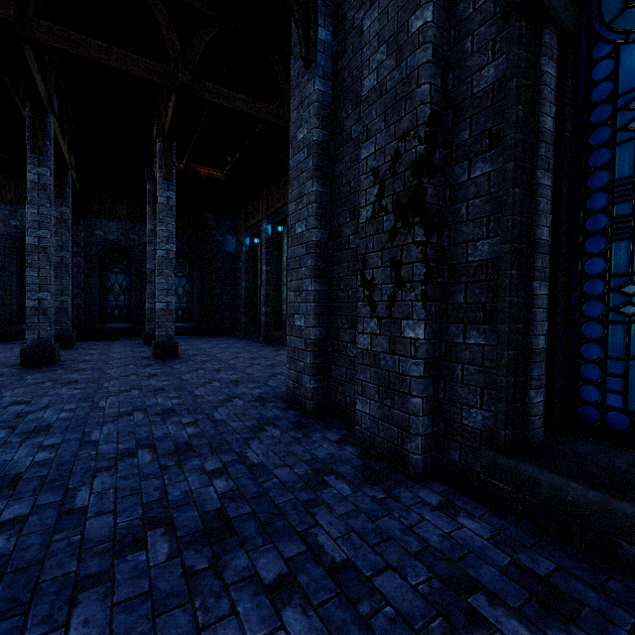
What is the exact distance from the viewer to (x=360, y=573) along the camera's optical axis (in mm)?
1951

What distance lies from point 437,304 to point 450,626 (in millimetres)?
2336

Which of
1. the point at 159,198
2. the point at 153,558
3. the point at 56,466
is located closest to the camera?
the point at 153,558

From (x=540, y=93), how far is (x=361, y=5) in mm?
3288

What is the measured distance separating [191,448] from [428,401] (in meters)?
2.66

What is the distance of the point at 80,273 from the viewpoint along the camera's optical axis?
49.0ft

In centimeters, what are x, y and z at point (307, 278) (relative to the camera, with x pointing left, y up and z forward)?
(16, 60, 488)

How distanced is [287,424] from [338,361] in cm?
114

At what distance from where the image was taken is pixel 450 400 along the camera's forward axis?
306cm

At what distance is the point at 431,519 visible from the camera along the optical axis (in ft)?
8.12

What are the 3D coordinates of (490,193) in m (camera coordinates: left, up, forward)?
(-1.49, 1.06, 2.74)

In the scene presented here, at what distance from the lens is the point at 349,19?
4.45 meters

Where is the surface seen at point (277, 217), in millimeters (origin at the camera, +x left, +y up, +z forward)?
(1757, 4360, 13883)

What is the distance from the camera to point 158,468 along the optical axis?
3.17 m

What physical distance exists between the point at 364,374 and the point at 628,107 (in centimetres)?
313

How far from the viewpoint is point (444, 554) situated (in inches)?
83.6

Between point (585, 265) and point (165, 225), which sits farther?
point (165, 225)

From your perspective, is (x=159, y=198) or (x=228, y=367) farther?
(x=159, y=198)

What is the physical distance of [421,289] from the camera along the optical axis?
304cm

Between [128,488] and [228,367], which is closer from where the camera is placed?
[128,488]

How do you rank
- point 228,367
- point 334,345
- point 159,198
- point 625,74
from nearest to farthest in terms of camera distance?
point 625,74 → point 334,345 → point 228,367 → point 159,198

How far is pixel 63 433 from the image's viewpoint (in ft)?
13.2

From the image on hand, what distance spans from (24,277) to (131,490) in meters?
16.6
